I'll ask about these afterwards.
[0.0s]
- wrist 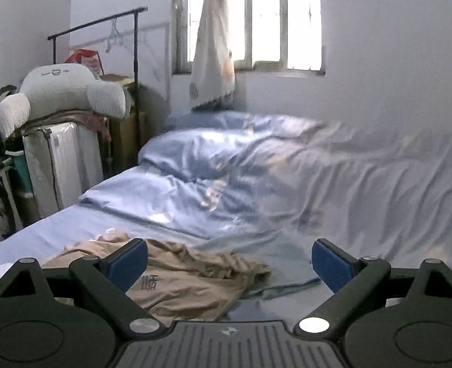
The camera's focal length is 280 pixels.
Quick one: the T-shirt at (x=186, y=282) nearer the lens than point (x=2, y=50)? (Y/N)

Y

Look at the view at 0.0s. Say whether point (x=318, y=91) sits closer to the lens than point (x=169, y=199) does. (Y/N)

N

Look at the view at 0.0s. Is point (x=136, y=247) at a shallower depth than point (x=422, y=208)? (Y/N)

Y

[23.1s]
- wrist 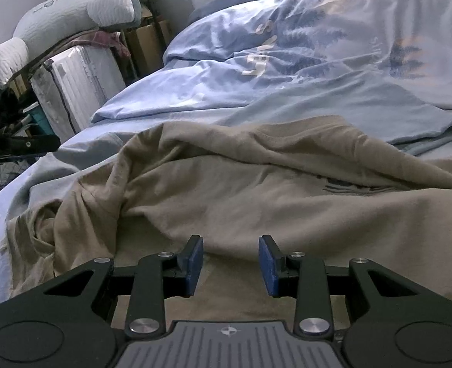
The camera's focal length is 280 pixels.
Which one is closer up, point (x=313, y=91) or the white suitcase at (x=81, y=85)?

point (x=313, y=91)

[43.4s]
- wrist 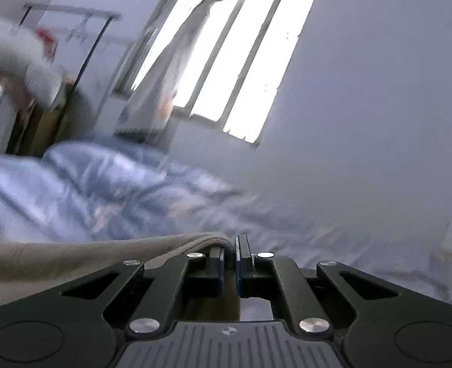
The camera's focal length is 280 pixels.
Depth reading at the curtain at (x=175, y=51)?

~140.1 cm

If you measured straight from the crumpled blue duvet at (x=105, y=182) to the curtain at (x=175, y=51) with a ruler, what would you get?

~80.1 cm

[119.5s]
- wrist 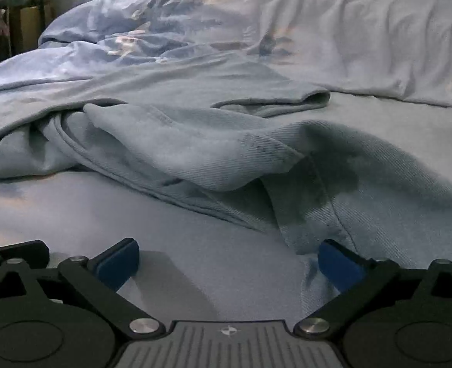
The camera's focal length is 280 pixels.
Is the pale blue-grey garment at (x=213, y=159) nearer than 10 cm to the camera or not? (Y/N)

N

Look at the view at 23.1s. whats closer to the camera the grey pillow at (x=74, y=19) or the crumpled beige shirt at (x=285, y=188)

the crumpled beige shirt

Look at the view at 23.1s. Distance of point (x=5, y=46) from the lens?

~87.4 cm

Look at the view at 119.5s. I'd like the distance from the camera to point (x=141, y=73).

~43.6 cm

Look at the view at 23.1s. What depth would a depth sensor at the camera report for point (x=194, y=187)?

~28.0 cm

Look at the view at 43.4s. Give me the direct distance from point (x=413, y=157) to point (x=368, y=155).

~26.4 cm

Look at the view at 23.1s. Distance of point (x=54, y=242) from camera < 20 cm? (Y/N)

N

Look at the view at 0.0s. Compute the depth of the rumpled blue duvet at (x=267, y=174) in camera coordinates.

~109.2 cm

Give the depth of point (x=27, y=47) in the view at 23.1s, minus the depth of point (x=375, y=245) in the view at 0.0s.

15.6 cm

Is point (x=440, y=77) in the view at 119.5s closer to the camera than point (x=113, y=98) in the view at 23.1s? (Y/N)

Y

